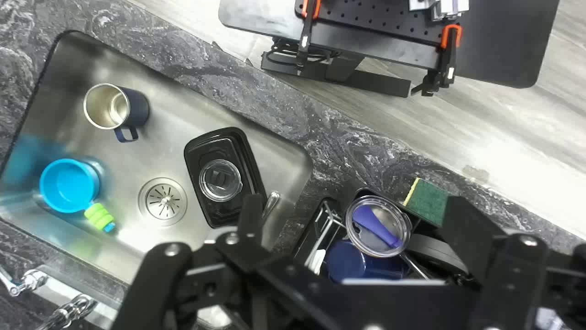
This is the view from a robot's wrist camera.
(1) Turning the image 90 degrees counterclockwise, in which half would the drain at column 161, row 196 land, bottom or top? Return JSON.
Solution: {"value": "bottom"}
(2) In pixel coordinates where y counts downward from the top row, which of the drain or the mug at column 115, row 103 has the larger y value? Return JSON.
Solution: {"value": "the drain"}
